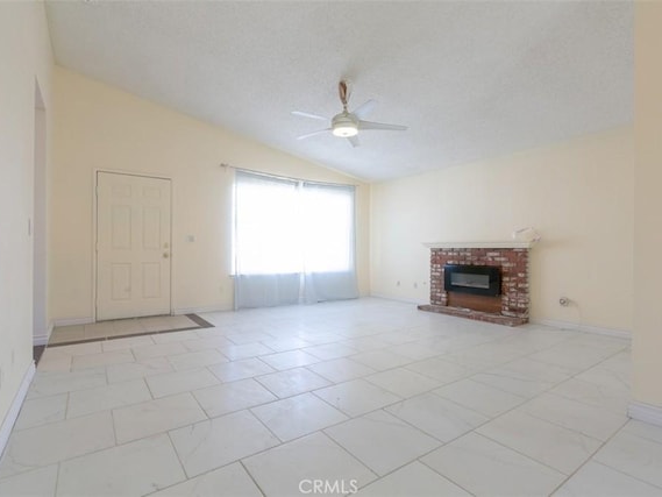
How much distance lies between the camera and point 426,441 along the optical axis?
74.5 inches

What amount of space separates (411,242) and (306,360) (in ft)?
13.8

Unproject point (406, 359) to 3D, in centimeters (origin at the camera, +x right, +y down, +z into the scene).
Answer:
(71, 104, 332)

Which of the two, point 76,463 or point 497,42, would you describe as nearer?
point 76,463

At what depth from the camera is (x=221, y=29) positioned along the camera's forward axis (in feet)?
11.0

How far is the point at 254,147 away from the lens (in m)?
6.17

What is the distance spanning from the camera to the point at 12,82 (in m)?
2.08

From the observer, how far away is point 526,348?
12.2ft

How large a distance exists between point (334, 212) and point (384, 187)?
1.25 metres

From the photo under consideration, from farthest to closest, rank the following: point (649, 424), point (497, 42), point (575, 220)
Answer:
point (575, 220)
point (497, 42)
point (649, 424)

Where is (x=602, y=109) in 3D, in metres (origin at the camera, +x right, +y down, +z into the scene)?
(2.99, -1.53, 3.90)

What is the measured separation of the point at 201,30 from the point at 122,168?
2.54m

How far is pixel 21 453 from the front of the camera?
68.6 inches

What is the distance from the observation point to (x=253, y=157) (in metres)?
6.15

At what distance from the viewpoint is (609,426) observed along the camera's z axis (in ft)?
6.86

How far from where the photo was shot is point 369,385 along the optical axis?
265 cm

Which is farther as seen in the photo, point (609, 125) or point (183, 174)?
point (183, 174)

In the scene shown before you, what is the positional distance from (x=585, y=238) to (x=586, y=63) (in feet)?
7.46

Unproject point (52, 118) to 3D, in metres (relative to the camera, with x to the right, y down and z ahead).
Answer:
(-3.55, -1.66, 4.43)

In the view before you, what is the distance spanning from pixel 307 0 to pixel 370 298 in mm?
5633

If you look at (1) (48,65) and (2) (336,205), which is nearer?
(1) (48,65)

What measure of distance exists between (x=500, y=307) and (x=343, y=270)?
3.05 m

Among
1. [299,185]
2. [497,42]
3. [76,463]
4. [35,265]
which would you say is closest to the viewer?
[76,463]
